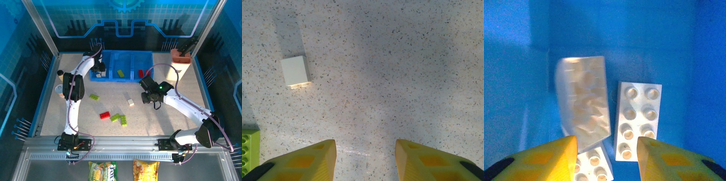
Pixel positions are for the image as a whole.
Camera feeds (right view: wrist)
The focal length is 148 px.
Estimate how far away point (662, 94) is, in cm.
13.2
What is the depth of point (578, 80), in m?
0.105
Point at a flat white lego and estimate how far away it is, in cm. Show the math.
Location: (638, 116)
Endpoints: (634, 161), (640, 83)
Apparent size = sqrt((640 - 634)**2 + (161 - 83)**2) = 78 px
Real size ~ 6.3 cm
Distance = focal length * real size / apparent size = 148 * 6.3 / 78 = 12.0 cm
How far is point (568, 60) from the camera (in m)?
0.103
